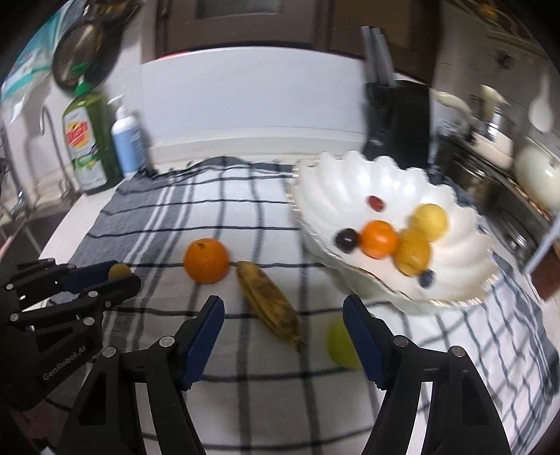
Prompt: Need depth of the surface at <458, 164> from the camera.
Response: 36.5 centimeters

Prompt: For the surface at <340, 378> and the surface at <145, 250>, whose distance to the camera is larger?
Response: the surface at <145, 250>

Prompt: Is the distance from the camera to the surface at <341, 393> smaller than the distance from the camera to the surface at <202, 74>?
Response: yep

Prompt: what depth is the surface at <299, 67> at
Response: 34.3 centimeters

Prompt: Given 20 centimeters, is the surface at <130, 140> nearer the camera than that?
Response: nope

